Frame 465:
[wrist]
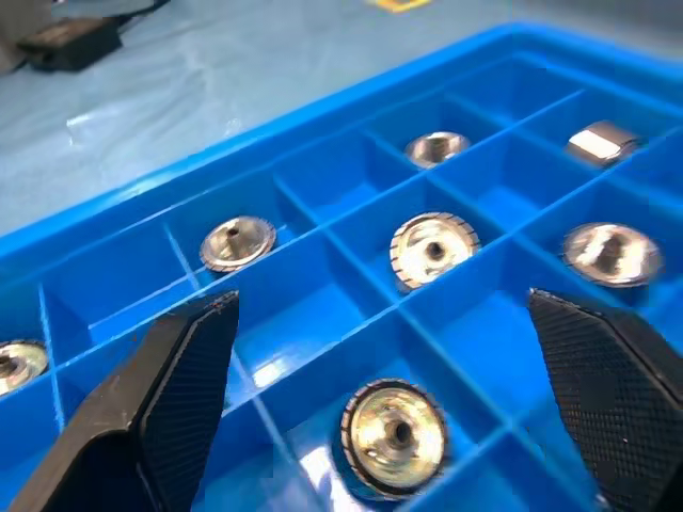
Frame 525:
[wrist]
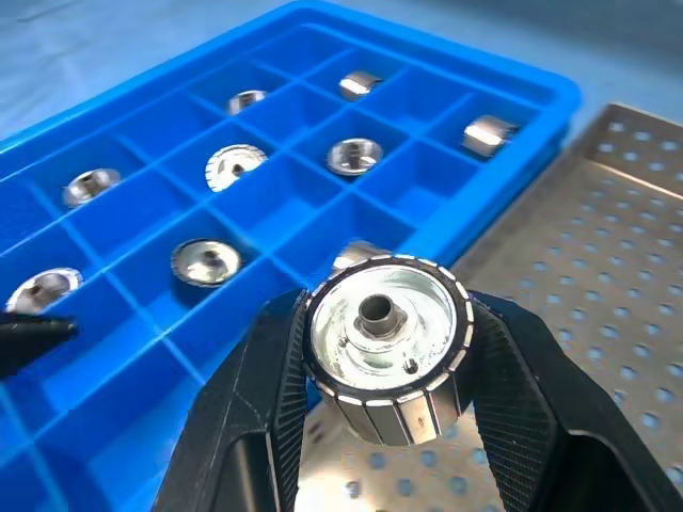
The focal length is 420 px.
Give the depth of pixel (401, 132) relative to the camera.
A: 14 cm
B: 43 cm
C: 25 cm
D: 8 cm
C

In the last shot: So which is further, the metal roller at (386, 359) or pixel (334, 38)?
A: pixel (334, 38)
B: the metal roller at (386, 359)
A

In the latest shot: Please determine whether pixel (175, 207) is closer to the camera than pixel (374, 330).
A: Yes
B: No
B

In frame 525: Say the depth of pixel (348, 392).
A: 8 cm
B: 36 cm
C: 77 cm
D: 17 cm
A

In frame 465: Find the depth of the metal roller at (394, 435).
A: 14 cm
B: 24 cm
A

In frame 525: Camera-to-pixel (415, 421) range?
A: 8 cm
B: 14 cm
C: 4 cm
A

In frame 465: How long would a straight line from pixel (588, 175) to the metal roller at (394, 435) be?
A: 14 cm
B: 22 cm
A

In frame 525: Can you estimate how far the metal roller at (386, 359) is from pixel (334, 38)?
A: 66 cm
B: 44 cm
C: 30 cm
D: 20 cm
C

